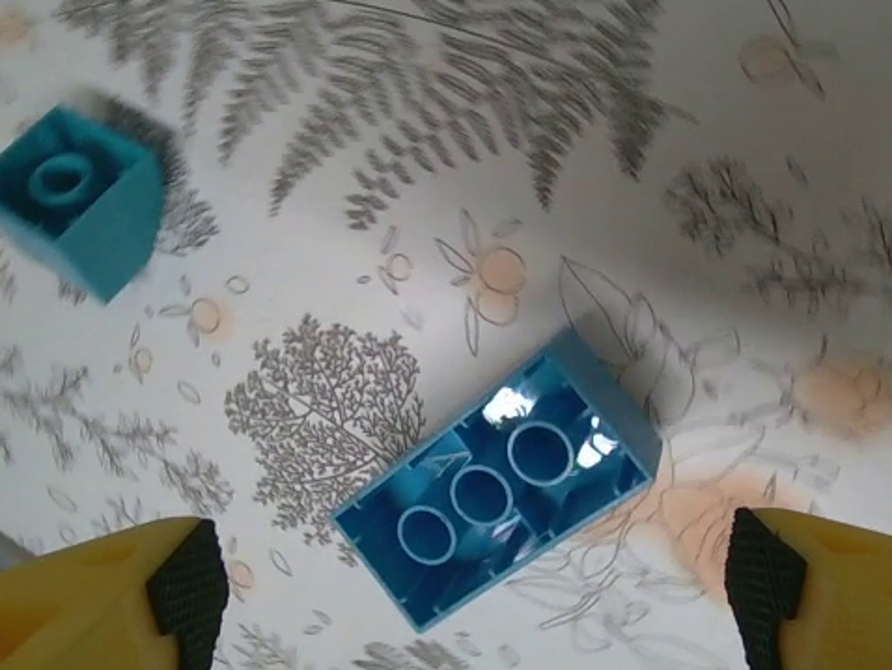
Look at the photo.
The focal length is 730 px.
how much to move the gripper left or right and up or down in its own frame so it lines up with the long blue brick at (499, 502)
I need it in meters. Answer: right 0.006 m, down 0.033 m
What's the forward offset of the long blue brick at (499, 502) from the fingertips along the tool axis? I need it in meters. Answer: 0.043 m
